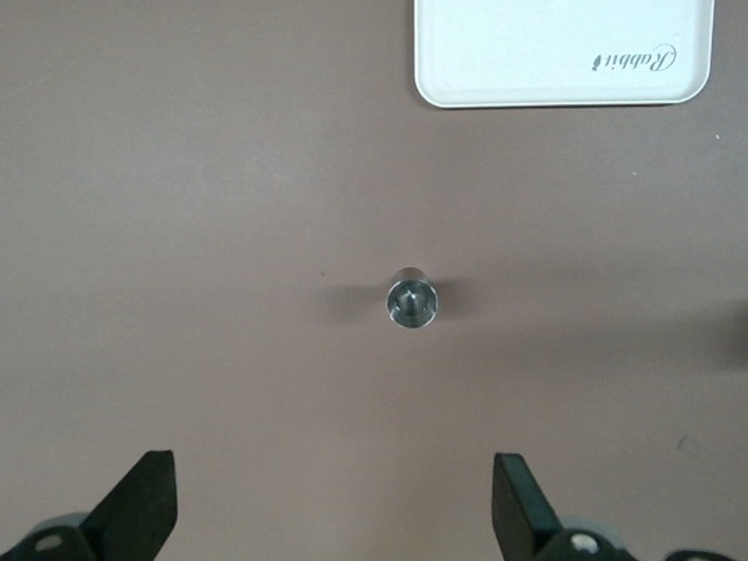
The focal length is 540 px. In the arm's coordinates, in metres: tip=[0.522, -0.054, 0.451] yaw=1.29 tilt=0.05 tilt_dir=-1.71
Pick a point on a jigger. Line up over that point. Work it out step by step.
Jigger: at (410, 301)
Where the gripper would land: (380, 297)
Offset right in the picture ≈ 0.032 m
Offset up in the picture ≈ 0.009 m
Picture right, in the arm's axes = (cos(yaw), sin(yaw)) = (cos(1.29), sin(1.29)) = (0.277, 0.961)
Picture up, in the arm's axes = (-sin(yaw), cos(yaw)) = (-0.961, 0.277)
Move = offset right × picture right + offset up × picture up = 0.032 × (0.277, 0.961) + 0.009 × (-0.961, 0.277) = (0.000, 0.033) m
New position = tip + move = (0.522, -0.054) + (0.000, 0.033) = (0.522, -0.021) m
Distance to move = √(0.000² + 0.033²) = 0.033 m
Lined up already (within 0.02 m)? 0.033 ≥ 0.02, so no
